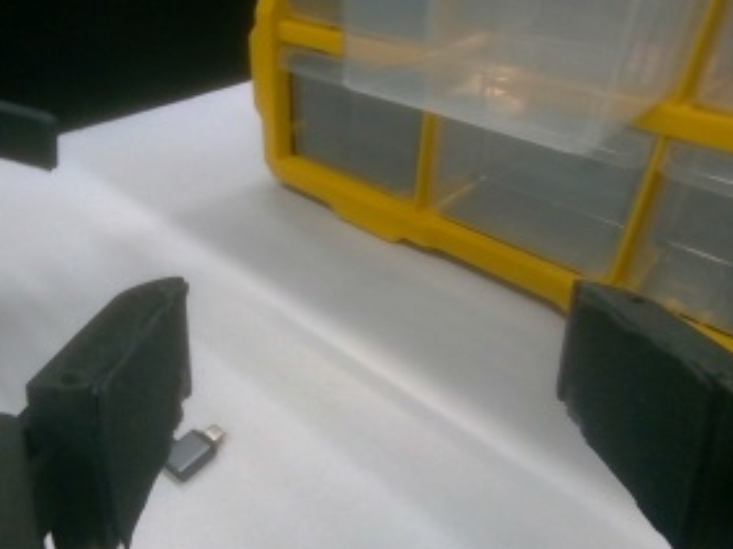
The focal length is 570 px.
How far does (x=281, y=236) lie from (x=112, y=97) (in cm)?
30.2

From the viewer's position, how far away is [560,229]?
308mm

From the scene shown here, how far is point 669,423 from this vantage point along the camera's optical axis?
2.95 inches

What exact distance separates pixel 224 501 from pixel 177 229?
213mm

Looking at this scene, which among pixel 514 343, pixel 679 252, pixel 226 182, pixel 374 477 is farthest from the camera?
pixel 226 182

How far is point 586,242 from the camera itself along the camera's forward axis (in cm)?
30.0

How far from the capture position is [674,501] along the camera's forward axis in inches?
2.91

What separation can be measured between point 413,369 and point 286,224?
15.6cm

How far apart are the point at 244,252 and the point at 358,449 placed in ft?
0.537

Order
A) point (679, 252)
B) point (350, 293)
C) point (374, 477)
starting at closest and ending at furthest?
point (374, 477), point (679, 252), point (350, 293)

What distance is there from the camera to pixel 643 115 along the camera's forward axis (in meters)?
0.242

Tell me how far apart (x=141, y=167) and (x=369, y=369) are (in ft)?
0.948

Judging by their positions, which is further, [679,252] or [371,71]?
[679,252]

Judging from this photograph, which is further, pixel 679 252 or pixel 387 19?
pixel 679 252

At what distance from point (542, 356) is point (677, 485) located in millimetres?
224

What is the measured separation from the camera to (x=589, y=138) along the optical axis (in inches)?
7.60

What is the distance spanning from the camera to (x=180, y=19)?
566 millimetres

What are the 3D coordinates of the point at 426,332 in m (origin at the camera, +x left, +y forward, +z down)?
(-0.031, 0.302, 0.031)

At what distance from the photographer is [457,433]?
248 mm

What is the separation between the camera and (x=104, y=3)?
0.503 meters

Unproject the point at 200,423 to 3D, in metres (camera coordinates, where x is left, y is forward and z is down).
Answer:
(0.073, 0.244, 0.066)

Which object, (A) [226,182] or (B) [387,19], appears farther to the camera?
(A) [226,182]

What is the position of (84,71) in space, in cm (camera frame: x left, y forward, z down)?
(26.8, 51.4, -19.4)
